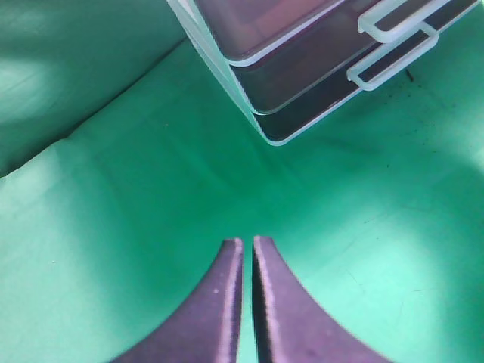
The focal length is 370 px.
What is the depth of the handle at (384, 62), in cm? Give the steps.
Actual size ≈ 10.5 cm
Endpoints: (355, 83), (432, 28)
Apparent size = sqrt((432 - 355)^2 + (83 - 28)^2) = 95 px
Distance from the camera = focal length * actual size / apparent size = 370 * 10.5 / 95 = 40.9 cm
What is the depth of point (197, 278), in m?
0.45
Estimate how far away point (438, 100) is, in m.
0.46
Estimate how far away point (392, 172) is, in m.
0.44
